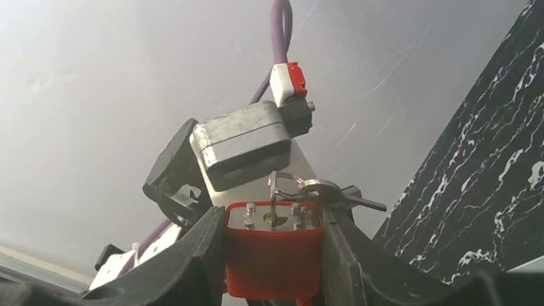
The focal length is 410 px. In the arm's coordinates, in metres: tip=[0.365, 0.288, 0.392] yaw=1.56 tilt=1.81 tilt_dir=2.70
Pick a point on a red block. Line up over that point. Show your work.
Red block: pixel (272, 263)
Spot straight below the gripper: below the picture
Gap right in the picture ≈ -0.005 m
Gap up in the picture ≈ -0.021 m (measured in the arm's xy plane; from this camera angle, the point appears above the landing spot)
Picture right, in the arm's axes = (cos(yaw), sin(yaw)) = (cos(1.56), sin(1.56)) = (0.011, 1.000)
Picture up, in the arm's axes = (-sin(yaw), cos(yaw)) = (-1.000, 0.011)
Move = gap right × picture right + gap up × picture up = -0.005 × (0.011, 1.000) + (-0.021) × (-1.000, 0.011) = (0.021, -0.005) m
New position = tip + move = (0.365, 0.288) + (0.021, -0.005) = (0.386, 0.283) m
Distance to move = √(0.021² + (-0.005)²) = 0.022 m
Lined up before moving (within 0.02 m)? 0.022 ≥ 0.02, so no
